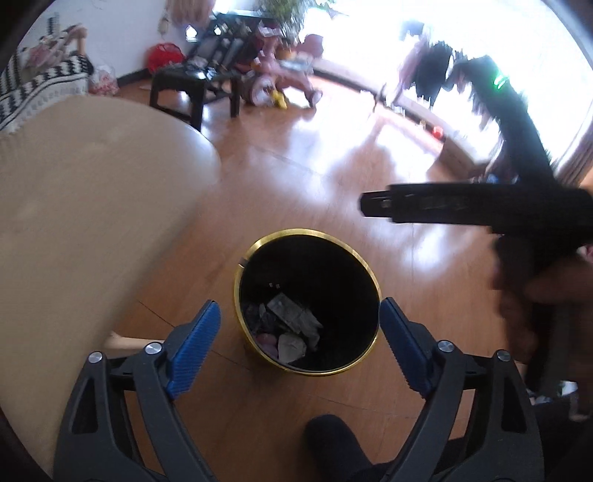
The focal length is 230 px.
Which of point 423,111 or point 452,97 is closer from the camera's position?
point 452,97

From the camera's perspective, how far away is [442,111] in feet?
7.17

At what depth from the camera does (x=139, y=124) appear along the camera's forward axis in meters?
0.18

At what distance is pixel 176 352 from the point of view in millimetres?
67

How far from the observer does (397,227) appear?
948 mm

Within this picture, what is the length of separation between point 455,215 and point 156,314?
595 mm

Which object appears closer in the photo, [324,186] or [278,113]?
[324,186]

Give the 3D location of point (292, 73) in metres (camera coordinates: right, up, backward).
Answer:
(-0.034, 1.154, -1.272)

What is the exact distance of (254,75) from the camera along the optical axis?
1.13 meters

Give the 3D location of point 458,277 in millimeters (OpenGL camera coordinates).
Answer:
(775, -178, -893)

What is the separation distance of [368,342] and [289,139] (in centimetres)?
105.5

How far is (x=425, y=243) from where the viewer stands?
955 mm

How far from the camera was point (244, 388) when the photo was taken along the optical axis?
0.43 metres

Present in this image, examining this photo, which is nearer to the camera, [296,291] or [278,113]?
[296,291]

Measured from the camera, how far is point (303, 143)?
3.718 ft

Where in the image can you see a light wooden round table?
(74, 208)

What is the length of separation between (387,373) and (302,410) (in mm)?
271

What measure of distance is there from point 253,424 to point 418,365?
50.6 cm

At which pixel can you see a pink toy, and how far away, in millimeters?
(268, 339), 450 millimeters
